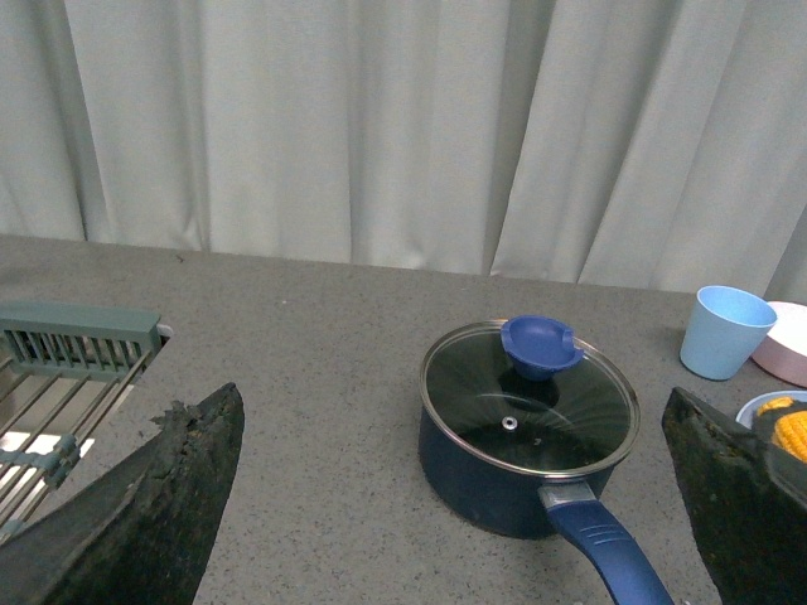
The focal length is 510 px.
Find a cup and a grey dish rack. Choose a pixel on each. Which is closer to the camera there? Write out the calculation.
Cup: at (719, 347), depth: about 52.8 cm
Grey dish rack: at (71, 358), depth: about 60.9 cm
Depths: 52.8 < 60.9
Closer: cup
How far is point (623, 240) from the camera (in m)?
0.667
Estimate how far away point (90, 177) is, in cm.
69.3
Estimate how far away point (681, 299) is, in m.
0.693
